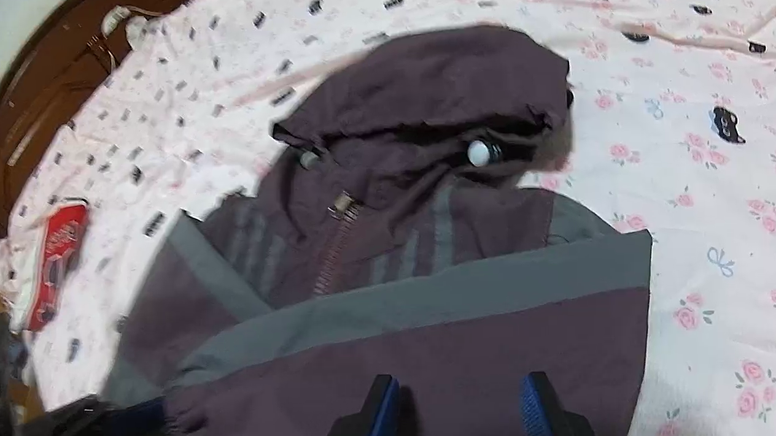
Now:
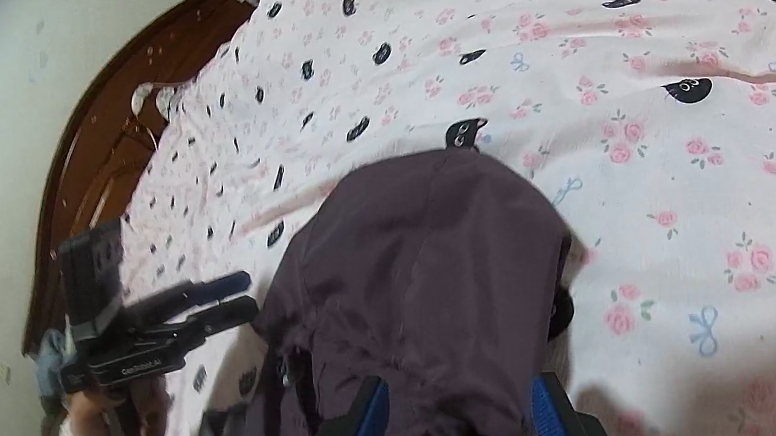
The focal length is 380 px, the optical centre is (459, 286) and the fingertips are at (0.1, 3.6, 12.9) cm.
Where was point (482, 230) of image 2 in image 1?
[519, 56]
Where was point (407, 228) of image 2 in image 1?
[456, 53]
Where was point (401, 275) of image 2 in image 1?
[450, 74]
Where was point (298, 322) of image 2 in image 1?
[327, 123]
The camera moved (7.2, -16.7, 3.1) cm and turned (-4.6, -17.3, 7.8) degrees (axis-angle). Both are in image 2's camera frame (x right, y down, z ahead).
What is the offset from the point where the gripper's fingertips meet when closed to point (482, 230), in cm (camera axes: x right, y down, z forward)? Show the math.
In image 1: (519, 56)
Lens distortion: too large to triangulate
Estimated depth ≈ 16.6 cm
Right of the camera = (x - centre x) * depth / focal length = (482 - 459) * 16.6 / 380 = 1.0 cm
Down from the camera = (y - centre y) * depth / focal length = (230 - 286) * 16.6 / 380 = -2.4 cm
From the fingertips = (right, down, depth) - fingertips = (1.0, -2.4, 16.6) - (0.1, 3.6, 12.9) = (0.9, -6.0, 3.7) cm
Between the fingers? no
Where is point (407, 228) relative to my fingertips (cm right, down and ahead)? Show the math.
In image 1: (456, 53)
Lens distortion: too large to triangulate
Estimated depth ≈ 19.2 cm
Right of the camera = (x - centre x) * depth / focal length = (407 - 459) * 19.2 / 380 = -2.6 cm
Down from the camera = (y - centre y) * depth / focal length = (228 - 286) * 19.2 / 380 = -2.9 cm
From the fingertips = (right, down, depth) - fingertips = (-2.6, -2.9, 19.2) - (0.1, 3.6, 12.9) = (-2.7, -6.5, 6.3) cm
Between the fingers? no
